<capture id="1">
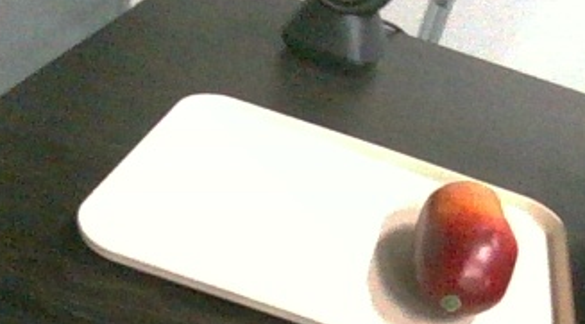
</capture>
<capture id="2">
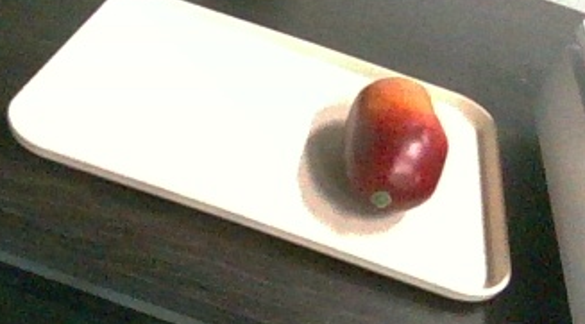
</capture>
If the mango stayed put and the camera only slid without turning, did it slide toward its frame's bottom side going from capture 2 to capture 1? no
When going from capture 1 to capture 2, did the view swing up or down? down
